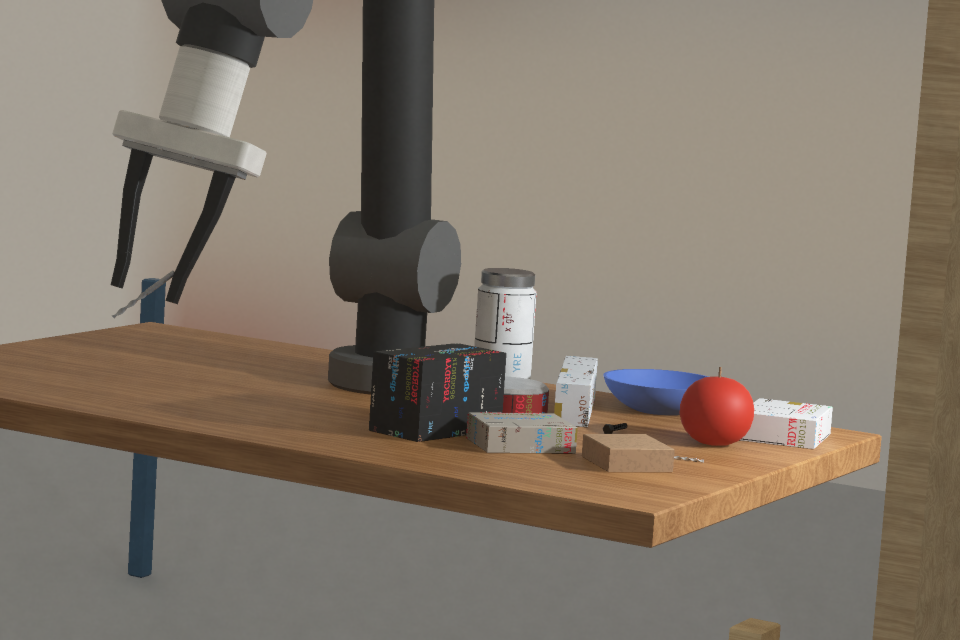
| further back: the spot at (900, 634) or the bowl at (650, 389) | spot at (900, 634) |
| depth to the box at (789, 424) (centimeters) | 262 |
| camera-nearest of the spot at (907, 561) and the spot at (738, 548) | spot at (907, 561) |
